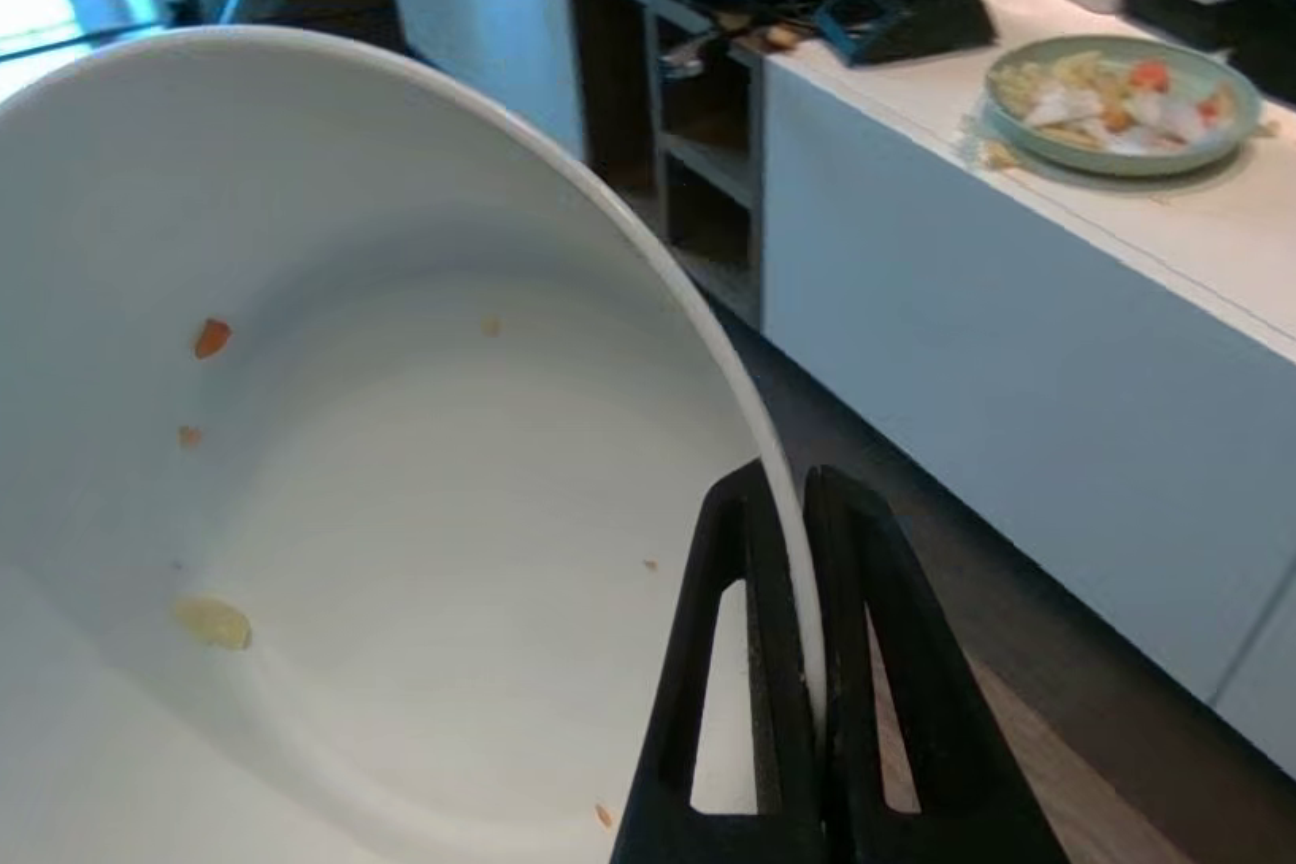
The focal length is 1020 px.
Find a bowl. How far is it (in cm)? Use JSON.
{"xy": [1198, 73], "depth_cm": 78.6}
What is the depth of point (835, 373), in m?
1.02
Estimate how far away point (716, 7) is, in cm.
92.1
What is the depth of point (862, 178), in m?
0.83
